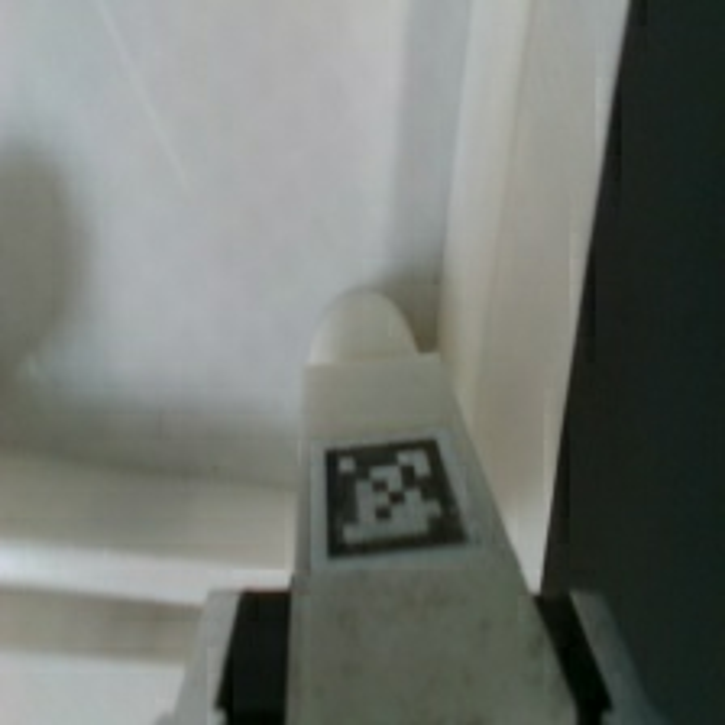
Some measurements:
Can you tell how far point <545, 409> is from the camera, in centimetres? Looking through the camera, point <545, 409> is about 12 centimetres away.
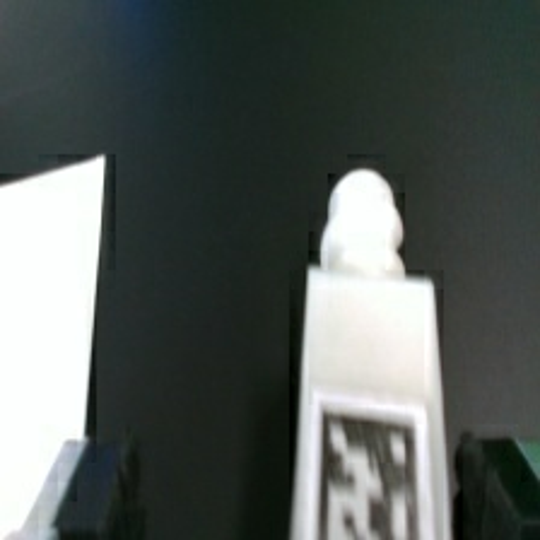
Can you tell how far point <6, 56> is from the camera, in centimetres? Looking through the camera, point <6, 56> is about 19 centimetres away.
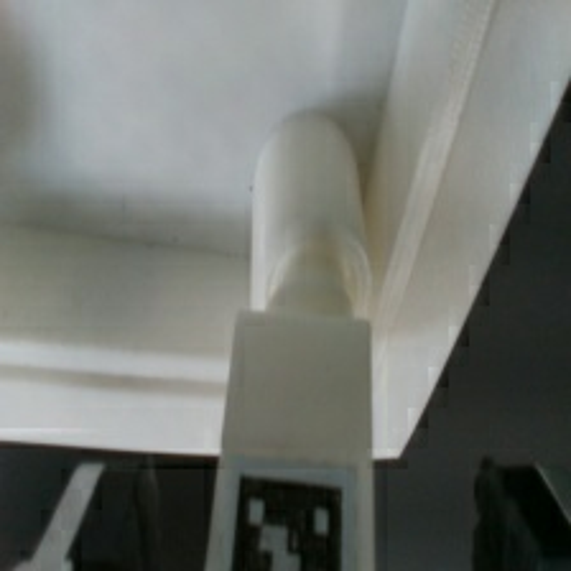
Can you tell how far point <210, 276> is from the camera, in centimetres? Looking through the camera, point <210, 276> is about 13 centimetres away.
